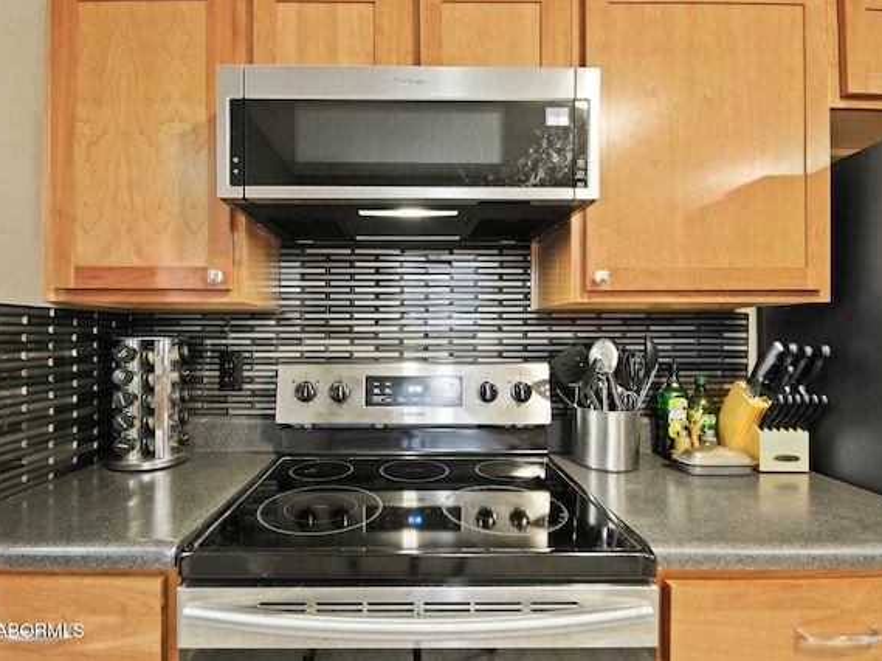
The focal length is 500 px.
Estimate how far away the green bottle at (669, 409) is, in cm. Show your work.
Edge pixels: (672, 361), (669, 457)
Actual size across the view: about 27.8 cm
Apparent size = sqrt((672 - 669)^2 + (457 - 361)^2) = 96 px
Depth = focal length * actual size / apparent size = 500 * 27.8 / 96 = 144.8 cm
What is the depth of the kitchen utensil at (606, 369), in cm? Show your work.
Edge pixels: (611, 340), (616, 410)
Actual size across the view: about 18.9 cm
Apparent size = sqrt((616 - 611)^2 + (410 - 340)^2) = 70 px
Depth = focal length * actual size / apparent size = 500 * 18.9 / 70 = 135.0 cm
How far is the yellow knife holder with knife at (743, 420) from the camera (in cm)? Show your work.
Edge pixels: (746, 381), (722, 446)
Actual size across the view: about 18.7 cm
Apparent size = sqrt((746 - 722)^2 + (446 - 381)^2) = 69 px
Depth = focal length * actual size / apparent size = 500 * 18.7 / 69 = 135.5 cm
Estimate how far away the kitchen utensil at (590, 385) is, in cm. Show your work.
Edge pixels: (590, 361), (593, 409)
Actual size across the view: about 13.0 cm
Apparent size = sqrt((593 - 590)^2 + (409 - 361)^2) = 48 px
Depth = focal length * actual size / apparent size = 500 * 13.0 / 48 = 135.4 cm
